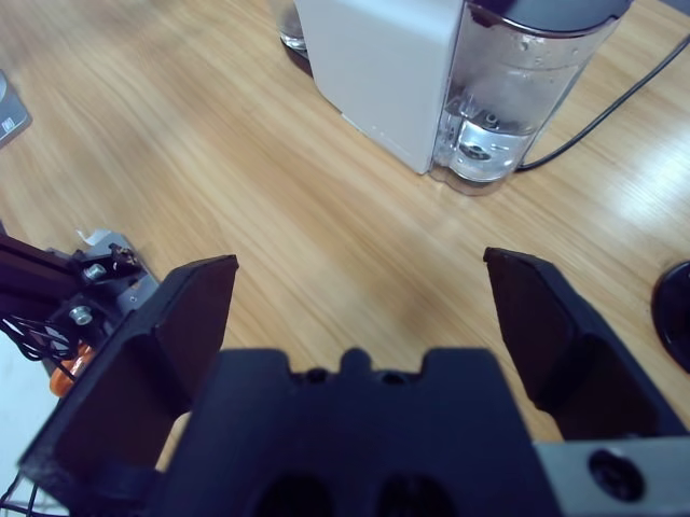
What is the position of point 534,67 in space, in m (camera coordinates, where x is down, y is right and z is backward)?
(-0.121, 0.105, -0.185)

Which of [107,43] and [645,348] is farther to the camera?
[107,43]

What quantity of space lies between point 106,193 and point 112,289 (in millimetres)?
138

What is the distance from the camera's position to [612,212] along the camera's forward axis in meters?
0.305

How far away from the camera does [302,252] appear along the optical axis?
0.321 m

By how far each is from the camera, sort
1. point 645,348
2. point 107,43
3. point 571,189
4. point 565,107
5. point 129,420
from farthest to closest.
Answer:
1. point 107,43
2. point 565,107
3. point 571,189
4. point 645,348
5. point 129,420

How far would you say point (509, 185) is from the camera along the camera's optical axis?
0.324 m

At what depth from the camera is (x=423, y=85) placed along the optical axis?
0.787ft

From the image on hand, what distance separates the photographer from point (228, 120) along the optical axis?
38.5 centimetres

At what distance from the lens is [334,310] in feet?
0.982

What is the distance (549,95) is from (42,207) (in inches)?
20.61

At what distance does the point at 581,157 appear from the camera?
327mm

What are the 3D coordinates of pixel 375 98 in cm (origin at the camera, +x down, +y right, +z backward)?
(-16.3, 2.0, -29.8)

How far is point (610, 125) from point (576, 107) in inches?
1.59

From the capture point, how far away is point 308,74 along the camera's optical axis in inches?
15.62

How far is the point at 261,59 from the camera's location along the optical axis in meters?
0.413

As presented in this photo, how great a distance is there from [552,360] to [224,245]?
0.316 metres

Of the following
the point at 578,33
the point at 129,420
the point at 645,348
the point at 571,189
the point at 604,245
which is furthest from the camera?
the point at 571,189

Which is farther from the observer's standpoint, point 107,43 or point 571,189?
point 107,43

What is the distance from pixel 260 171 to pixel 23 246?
0.213 meters

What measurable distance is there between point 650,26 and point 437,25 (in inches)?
15.68

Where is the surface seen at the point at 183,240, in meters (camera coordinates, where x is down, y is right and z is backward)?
(-0.034, -0.179, -0.337)
